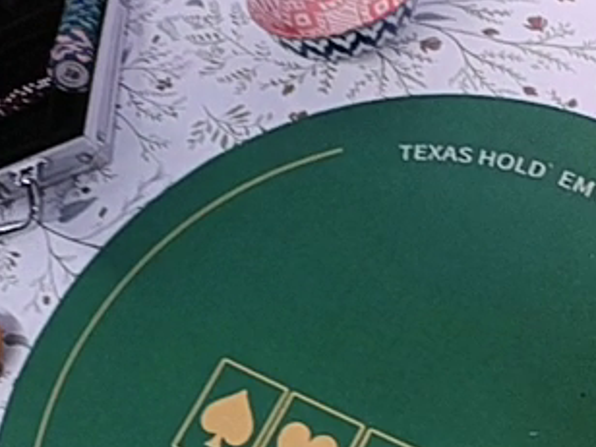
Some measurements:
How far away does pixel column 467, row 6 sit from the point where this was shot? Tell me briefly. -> It's 44.4 centimetres away.
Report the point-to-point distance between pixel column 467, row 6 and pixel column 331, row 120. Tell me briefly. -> Close to 13.6 centimetres.
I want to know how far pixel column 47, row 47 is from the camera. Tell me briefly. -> The camera is 56.7 centimetres from pixel column 47, row 47.
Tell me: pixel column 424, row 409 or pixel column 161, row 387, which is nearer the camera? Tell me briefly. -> It looks like pixel column 424, row 409 is nearer.
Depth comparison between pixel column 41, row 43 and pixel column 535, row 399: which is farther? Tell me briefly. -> Pixel column 41, row 43 sits farther back.
